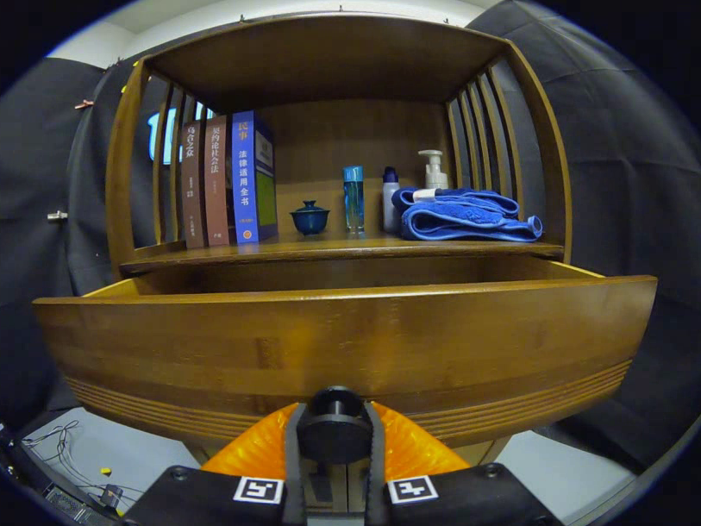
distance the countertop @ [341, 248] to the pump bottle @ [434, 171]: 350 millimeters
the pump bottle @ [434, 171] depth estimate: 506 millimeters
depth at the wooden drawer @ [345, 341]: 129 millimeters
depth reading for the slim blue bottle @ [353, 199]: 509 millimeters
